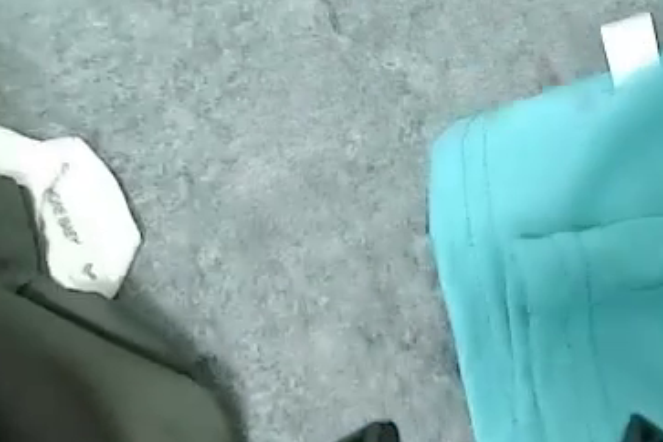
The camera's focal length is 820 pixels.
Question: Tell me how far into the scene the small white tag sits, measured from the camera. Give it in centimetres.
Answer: The depth is 23.3cm.

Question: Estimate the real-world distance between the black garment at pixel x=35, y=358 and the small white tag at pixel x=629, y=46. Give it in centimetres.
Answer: They're about 18.7cm apart.

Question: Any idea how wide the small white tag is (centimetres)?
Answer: I'd estimate 1.5cm.

